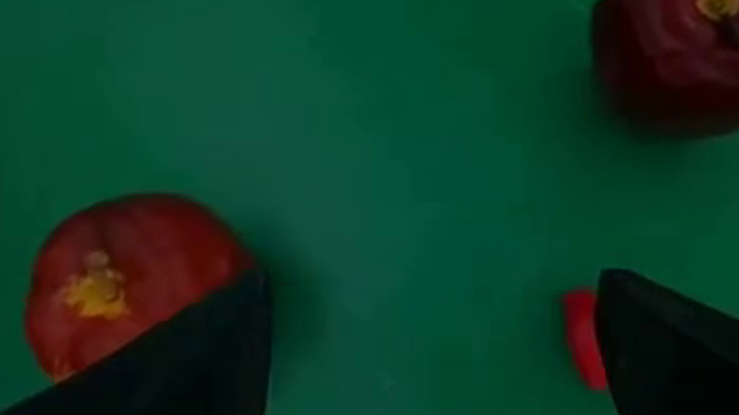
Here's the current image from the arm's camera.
distance between the surface at x=90, y=222 and the surface at x=422, y=245 - 12.8 centimeters
the surface at x=562, y=295 z-depth - 26.8 centimeters
depth at the surface at x=90, y=222 - 22.4 centimeters
extra depth of the surface at x=422, y=245 over the surface at x=687, y=57 - 7.8 centimeters
the surface at x=358, y=76 distance to camera - 29.9 centimeters
foreground pick, the surface at x=510, y=213 vs the surface at x=681, y=353 - the surface at x=681, y=353
the surface at x=687, y=57 to the surface at x=681, y=353 straight line - 14.9 centimeters
line length the surface at x=562, y=295 to the surface at x=510, y=213 - 3.8 centimeters
